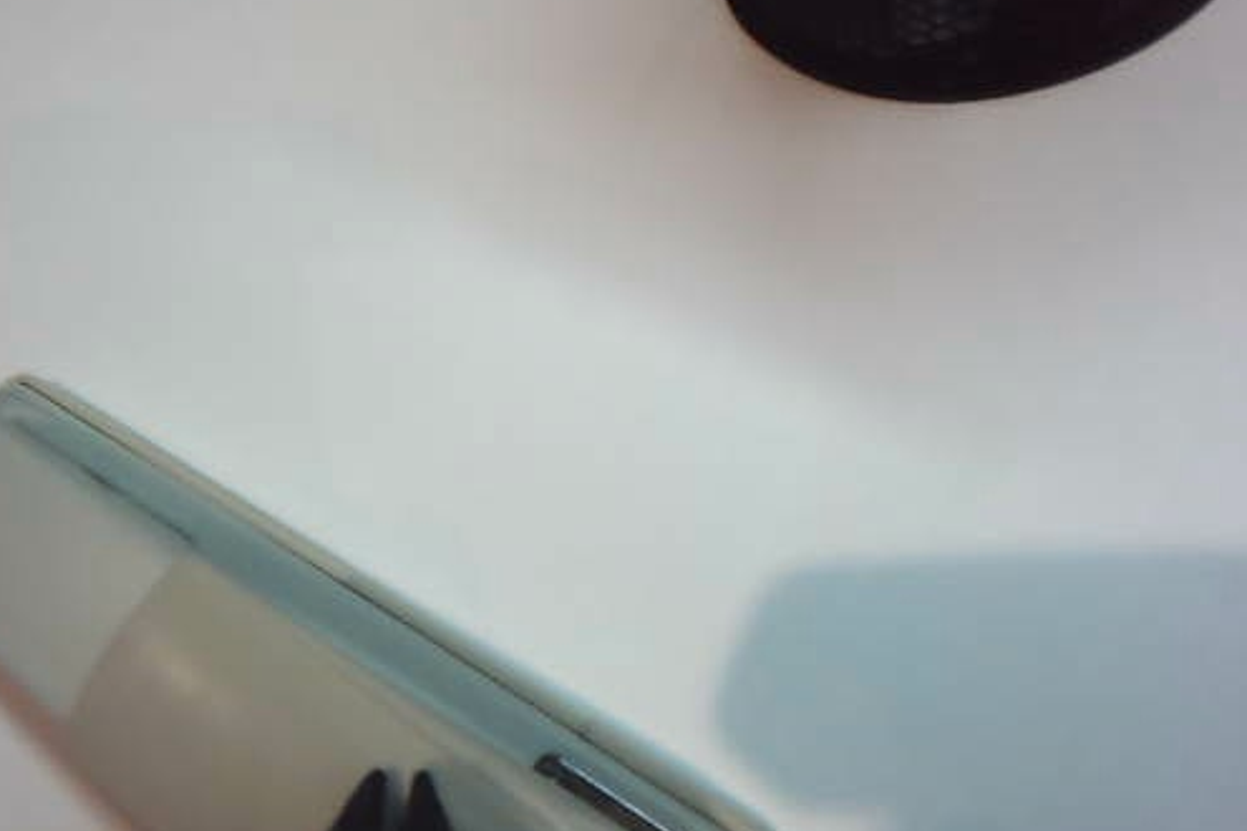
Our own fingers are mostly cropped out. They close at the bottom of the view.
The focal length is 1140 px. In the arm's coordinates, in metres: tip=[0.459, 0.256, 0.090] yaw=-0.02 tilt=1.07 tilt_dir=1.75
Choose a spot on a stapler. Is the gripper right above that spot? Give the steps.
Stapler: pixel (296, 693)
Going straight down, the gripper lands at: (458, 821)
Error right in the image: about -0.018 m
Error up in the image: about 0.013 m
Image right, in the arm's axes = (cos(yaw), sin(yaw)) = (cos(-0.02), sin(-0.02)) = (1.000, -0.020)
Image up, in the arm's axes = (-sin(yaw), cos(yaw)) = (0.020, 1.000)
Move = error right * image right + error up * image up = -0.018 * (1.000, -0.020) + 0.013 * (0.020, 1.000) = (-0.018, 0.013) m
Target = tip + move = (0.459, 0.256) + (-0.018, 0.013) = (0.441, 0.269) m
Length of the move = sqrt((-0.018)^2 + 0.013^2) = 0.022 m
Lined up (within 0.02 m)? 0.022 >= 0.02, so no
